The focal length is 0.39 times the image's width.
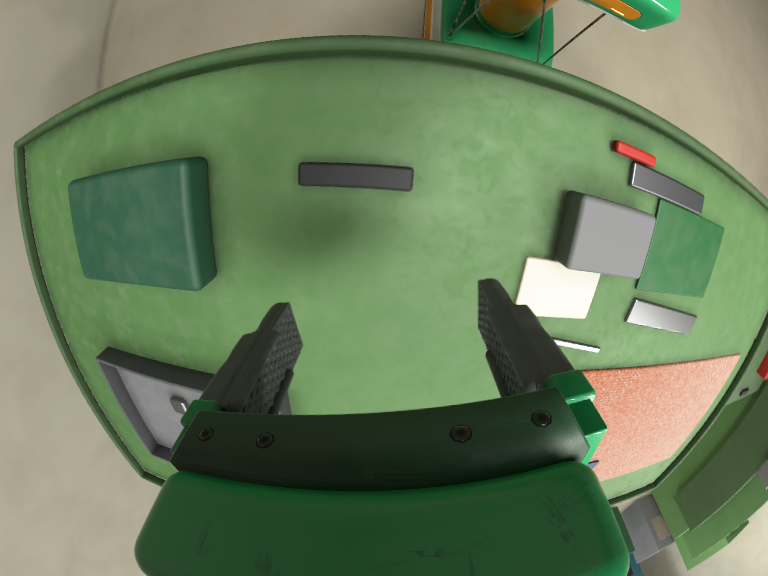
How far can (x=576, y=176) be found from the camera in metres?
0.331

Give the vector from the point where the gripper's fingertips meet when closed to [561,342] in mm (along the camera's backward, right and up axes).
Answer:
(-278, 290, -75)

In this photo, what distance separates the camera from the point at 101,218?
1.011ft

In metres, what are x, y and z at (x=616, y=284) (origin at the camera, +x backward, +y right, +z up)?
(-0.394, 0.380, 0.006)

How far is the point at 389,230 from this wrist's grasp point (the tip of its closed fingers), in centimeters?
23.8

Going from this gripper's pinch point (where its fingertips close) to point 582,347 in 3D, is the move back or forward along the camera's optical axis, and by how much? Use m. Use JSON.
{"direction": "forward", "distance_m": 0.283}

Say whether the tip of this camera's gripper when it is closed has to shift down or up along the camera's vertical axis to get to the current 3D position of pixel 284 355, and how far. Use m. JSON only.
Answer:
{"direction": "down", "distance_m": 0.018}

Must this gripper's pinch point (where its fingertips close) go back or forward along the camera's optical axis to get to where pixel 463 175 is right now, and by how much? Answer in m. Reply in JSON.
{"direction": "forward", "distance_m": 0.190}

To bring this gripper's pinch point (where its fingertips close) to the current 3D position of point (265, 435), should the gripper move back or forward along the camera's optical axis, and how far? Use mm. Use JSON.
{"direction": "back", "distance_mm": 93}

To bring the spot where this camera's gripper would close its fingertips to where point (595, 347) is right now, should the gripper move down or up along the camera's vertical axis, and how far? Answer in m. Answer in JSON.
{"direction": "down", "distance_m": 0.091}

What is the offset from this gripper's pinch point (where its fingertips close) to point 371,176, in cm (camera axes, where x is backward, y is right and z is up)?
(-18.5, -1.5, 14.4)

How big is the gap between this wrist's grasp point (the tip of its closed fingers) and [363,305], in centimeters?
27.0

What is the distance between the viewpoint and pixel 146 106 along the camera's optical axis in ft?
0.969

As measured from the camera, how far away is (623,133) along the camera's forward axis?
0.296 m

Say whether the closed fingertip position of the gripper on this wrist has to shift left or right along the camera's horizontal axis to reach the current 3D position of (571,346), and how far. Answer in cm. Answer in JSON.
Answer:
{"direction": "right", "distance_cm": 31.4}

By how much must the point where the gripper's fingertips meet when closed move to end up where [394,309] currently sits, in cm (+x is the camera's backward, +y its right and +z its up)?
(-26.9, 1.4, -1.6)

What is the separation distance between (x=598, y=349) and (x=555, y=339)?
10.9 cm

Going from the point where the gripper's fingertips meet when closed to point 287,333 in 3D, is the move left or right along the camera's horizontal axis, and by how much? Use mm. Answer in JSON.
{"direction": "left", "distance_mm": 48}
